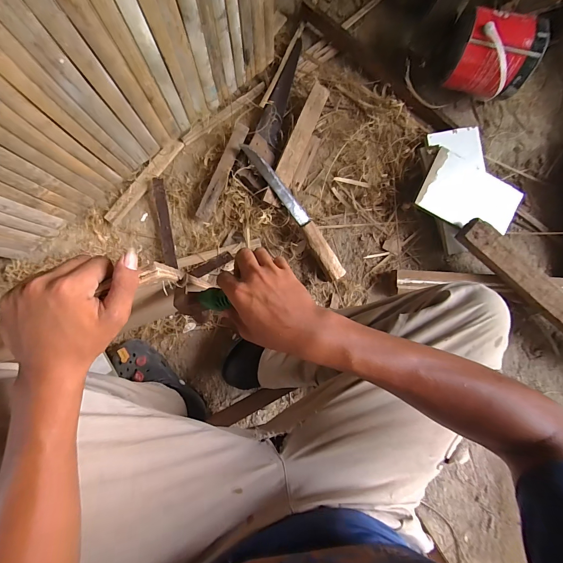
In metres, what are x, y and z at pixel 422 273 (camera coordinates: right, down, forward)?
(0.328, -0.020, 0.734)

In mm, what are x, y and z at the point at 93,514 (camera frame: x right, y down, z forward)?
(-194, 239, 313)

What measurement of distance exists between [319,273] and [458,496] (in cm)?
60.4

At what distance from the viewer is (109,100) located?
0.52 metres

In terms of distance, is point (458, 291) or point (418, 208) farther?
point (418, 208)

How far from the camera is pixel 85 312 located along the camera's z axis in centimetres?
25.2

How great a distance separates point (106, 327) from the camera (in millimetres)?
265

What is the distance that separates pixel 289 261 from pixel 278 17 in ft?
2.03

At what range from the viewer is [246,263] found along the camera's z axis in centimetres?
34.6

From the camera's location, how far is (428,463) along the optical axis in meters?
0.43

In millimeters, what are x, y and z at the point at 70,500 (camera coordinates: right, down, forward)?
(-187, 193, 269)

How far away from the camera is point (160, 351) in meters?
0.72

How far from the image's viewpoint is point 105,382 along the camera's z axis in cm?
47.4

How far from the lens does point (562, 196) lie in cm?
80.7

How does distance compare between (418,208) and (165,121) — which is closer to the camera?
(165,121)

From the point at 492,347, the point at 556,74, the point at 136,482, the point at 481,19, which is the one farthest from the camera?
the point at 556,74

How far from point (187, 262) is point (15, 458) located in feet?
1.73

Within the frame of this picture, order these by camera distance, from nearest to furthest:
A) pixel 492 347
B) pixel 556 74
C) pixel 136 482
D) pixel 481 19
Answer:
pixel 136 482, pixel 492 347, pixel 481 19, pixel 556 74

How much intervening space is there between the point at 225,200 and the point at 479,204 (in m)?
0.60

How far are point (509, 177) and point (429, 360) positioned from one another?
0.74 meters

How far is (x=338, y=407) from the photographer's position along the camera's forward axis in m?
0.43

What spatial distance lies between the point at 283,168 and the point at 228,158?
0.13 m

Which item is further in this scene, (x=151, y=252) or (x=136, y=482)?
(x=151, y=252)
